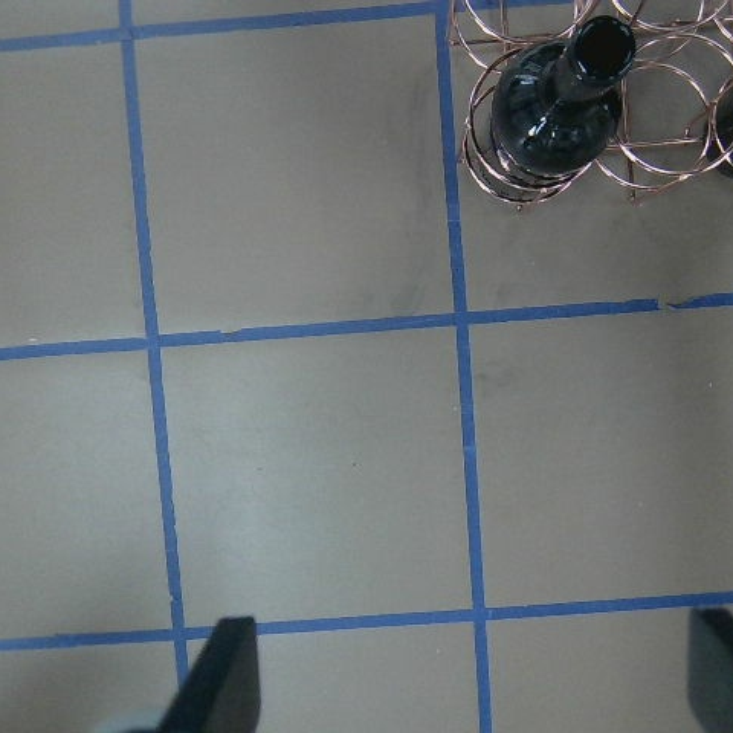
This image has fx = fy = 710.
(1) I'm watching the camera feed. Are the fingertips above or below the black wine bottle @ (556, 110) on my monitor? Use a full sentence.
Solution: The fingertips appear below the black wine bottle @ (556, 110) in the photo.
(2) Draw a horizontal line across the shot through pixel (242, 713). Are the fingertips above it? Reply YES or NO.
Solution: YES.
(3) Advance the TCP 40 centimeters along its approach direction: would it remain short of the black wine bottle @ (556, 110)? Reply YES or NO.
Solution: NO
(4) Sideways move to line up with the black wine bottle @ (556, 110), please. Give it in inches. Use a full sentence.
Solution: I need to move sideways to line up with the black wine bottle @ (556, 110), and the move is 2.3 inches right.
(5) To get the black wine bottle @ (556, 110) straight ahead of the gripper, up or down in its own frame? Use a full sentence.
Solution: In the end effector's frame, pointing straight at the black wine bottle @ (556, 110) requires the gripper to move up.
